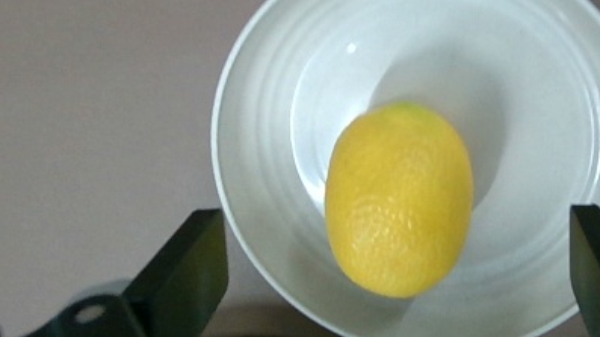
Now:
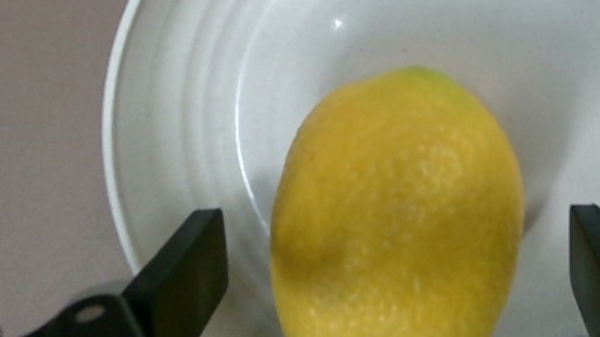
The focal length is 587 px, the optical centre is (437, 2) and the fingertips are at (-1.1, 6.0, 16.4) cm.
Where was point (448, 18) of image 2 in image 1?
[423, 63]
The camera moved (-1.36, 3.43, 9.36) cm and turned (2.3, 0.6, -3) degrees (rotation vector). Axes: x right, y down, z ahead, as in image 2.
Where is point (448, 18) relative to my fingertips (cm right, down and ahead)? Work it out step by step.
Match in image 1: (423, 63)
Lens distortion: small
Corrected for the turn = (423, 63) rotated by (-2.3, -0.6, 3) degrees = (413, 86)
Parallax in y = 86 − 18 = 68 px
Pixels from centre = 86 − 2 = 84 px
Depth = (focal length × move down − pixels from centre × move ahead) ÷ parallax = (587 × 3.43 − 84 × 9.36) ÷ 68 = (2013.41 − 786.24) ÷ 68 = 1227.17 ÷ 68 = 18.0 cm
Right of the camera = (x − centre x) × depth ÷ focal length = (448 − 437) × 18.0 ÷ 587 = 0.3 cm
Down from the camera = (y − centre y) × depth ÷ focal length = (18 − 2) × 18.0 ÷ 587 = 0.5 cm
Offset = (right, down, depth) − fingertips = (0.3, 0.5, 18.0) − (-1.1, 6.0, 16.4) = (1.4, -5.5, 1.6) cm
Would closing now pinch that exact spot? no
